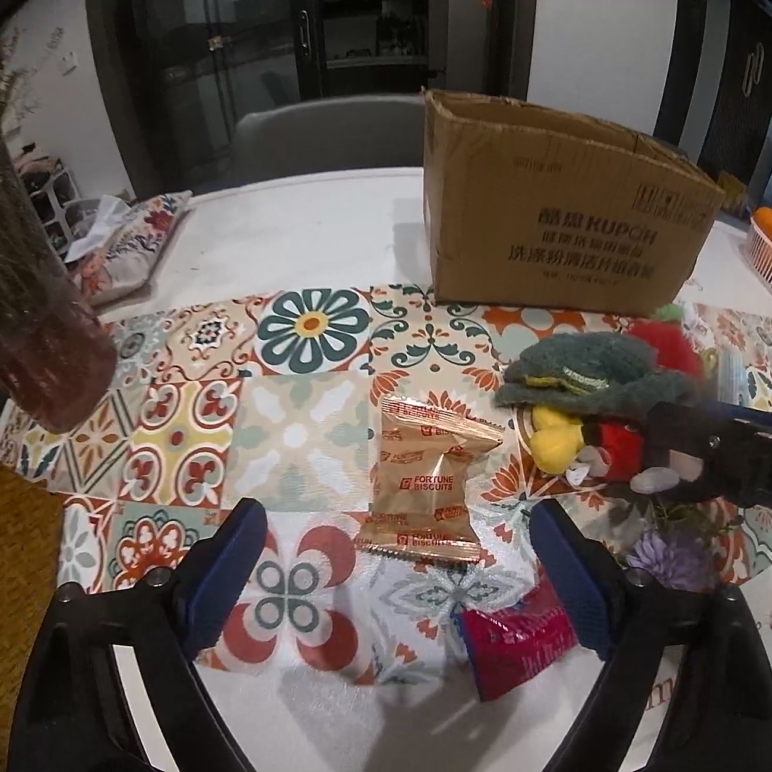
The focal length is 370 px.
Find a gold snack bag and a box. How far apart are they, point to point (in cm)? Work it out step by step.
Gold snack bag: at (430, 446), depth ≈ 18.5 cm
Box: at (545, 207), depth ≈ 20.6 cm
Difference across the image ≈ 17.5 cm
Depth difference = 20.6 - 18.5 = 2.1 cm
Distance = √(difference across the image² + depth difference²) = √(17.5² + 2.1²) = 17.6 cm
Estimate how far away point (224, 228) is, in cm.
38.6
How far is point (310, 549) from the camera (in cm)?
19.0
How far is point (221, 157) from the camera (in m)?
1.14
